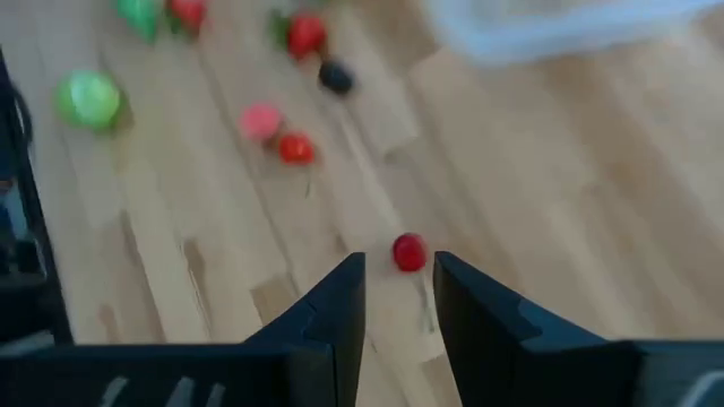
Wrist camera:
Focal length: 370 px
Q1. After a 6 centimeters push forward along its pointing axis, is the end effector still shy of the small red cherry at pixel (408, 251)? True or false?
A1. true

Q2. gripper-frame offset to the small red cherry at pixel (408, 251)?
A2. right 1.7 centimeters, then down 6.0 centimeters, then forward 12.6 centimeters

